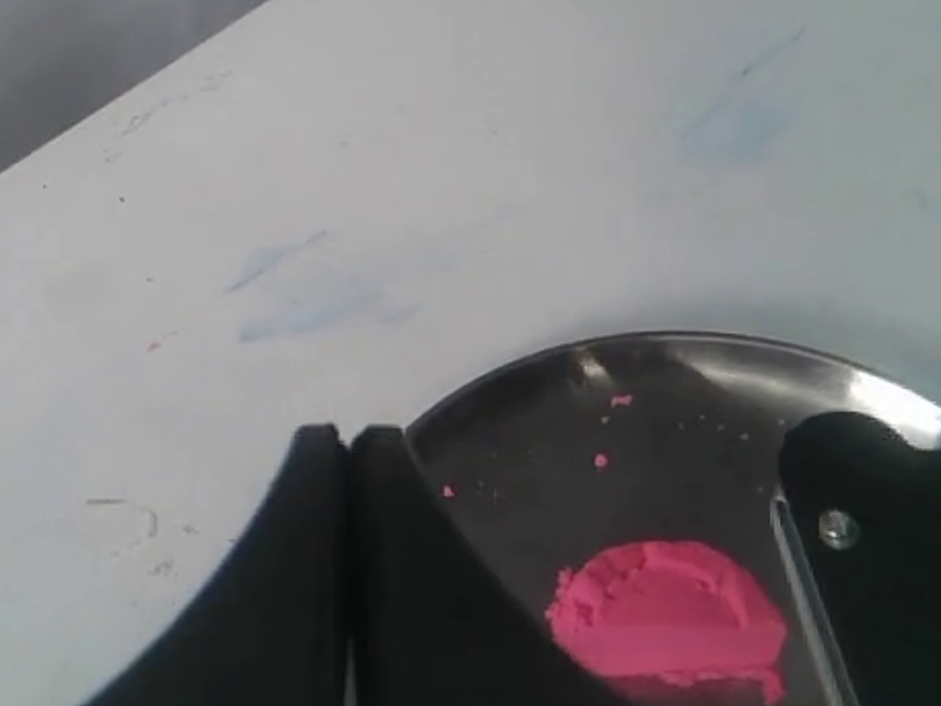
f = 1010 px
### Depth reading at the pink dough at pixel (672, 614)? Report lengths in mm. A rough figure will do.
308 mm

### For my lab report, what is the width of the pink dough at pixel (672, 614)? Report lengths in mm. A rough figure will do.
41 mm

